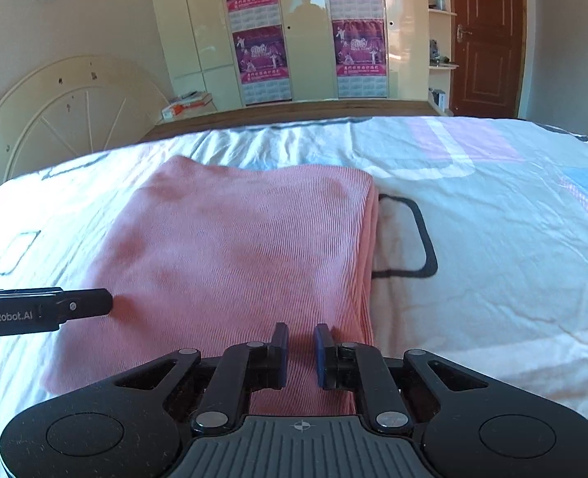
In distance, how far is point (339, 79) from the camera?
7.006ft

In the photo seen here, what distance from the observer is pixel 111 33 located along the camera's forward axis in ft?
4.561

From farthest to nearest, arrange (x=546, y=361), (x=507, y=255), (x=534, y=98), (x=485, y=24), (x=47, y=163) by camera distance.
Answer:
(x=534, y=98), (x=485, y=24), (x=47, y=163), (x=507, y=255), (x=546, y=361)

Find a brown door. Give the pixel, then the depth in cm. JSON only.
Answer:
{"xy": [487, 43], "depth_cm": 202.9}

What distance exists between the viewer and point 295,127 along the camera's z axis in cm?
48.0

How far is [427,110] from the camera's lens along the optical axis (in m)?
1.536

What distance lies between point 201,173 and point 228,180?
1.46 inches

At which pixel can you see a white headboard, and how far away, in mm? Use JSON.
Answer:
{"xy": [68, 113], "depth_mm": 1177}

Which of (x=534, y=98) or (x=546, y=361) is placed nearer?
(x=546, y=361)

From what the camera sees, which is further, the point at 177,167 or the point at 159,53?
the point at 159,53

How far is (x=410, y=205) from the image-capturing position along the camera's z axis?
0.284 metres

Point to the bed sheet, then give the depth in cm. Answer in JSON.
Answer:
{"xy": [508, 260], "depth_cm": 21.1}

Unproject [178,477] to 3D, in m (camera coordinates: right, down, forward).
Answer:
(-0.020, 0.040, 0.037)

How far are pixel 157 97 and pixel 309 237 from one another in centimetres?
237.6

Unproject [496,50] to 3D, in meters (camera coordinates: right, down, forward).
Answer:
(1.916, -1.860, 2.053)

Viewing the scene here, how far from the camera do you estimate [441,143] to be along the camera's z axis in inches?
14.89

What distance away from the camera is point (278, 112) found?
1717 mm

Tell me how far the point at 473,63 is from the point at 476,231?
9.825 ft

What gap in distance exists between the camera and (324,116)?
1.564 metres

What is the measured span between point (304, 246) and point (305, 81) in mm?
2319
